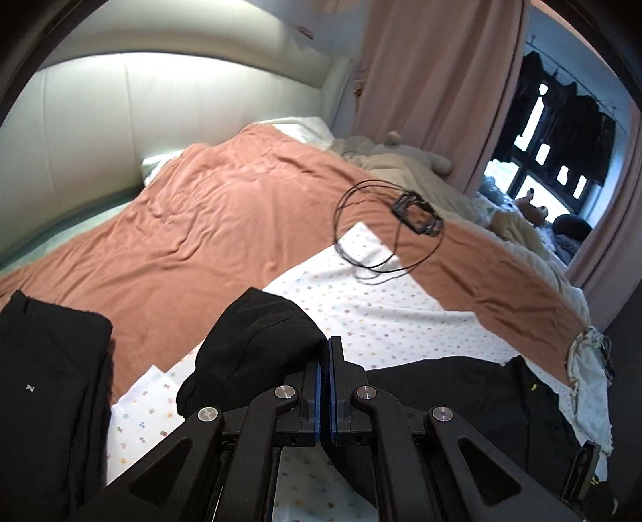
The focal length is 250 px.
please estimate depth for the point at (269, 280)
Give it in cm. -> 42.9 cm
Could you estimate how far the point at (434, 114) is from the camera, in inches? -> 40.7 in
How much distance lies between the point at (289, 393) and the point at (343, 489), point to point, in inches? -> 9.0 in
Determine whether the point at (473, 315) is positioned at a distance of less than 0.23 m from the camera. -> nope
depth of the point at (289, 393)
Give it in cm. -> 7.5 cm
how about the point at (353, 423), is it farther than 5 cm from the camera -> yep
